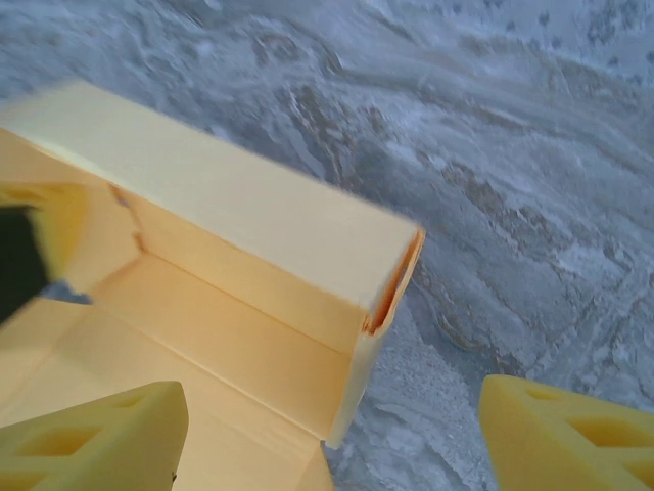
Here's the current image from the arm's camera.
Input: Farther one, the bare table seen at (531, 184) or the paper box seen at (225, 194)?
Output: the bare table
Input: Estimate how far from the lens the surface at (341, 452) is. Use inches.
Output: 9.9 in
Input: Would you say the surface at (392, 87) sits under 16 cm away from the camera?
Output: no
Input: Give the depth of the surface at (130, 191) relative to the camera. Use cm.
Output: 12.0 cm
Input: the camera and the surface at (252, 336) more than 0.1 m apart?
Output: yes
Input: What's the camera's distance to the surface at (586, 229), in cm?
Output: 33.5 cm
